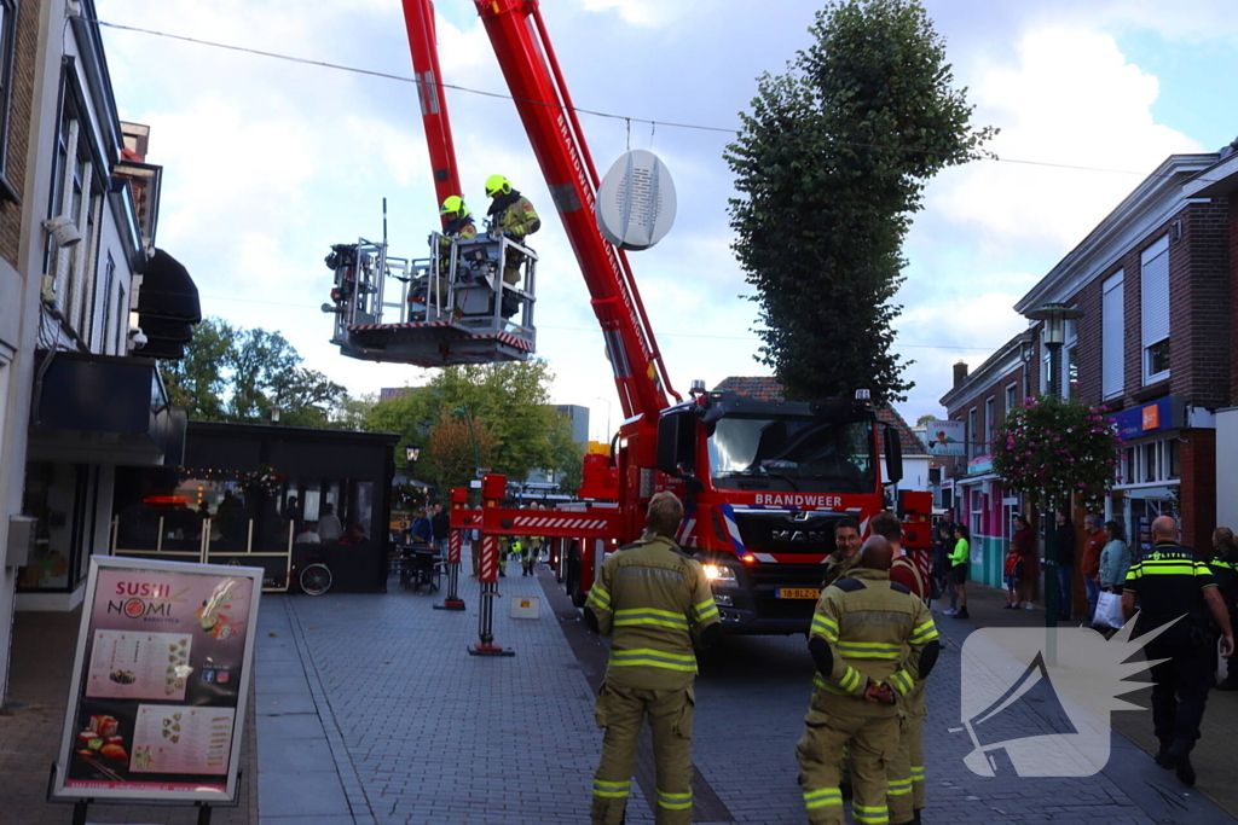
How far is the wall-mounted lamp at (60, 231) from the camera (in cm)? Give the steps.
Edges: (53, 217), (74, 246)
True span: about 29.9 cm
Apparent span = sqrt((74 - 53)^2 + (246 - 217)^2) = 36 px
Focal length: about 1090 px
Distance = focal length * true span / apparent span = 1090 * 29.9 / 36 = 905.3 cm
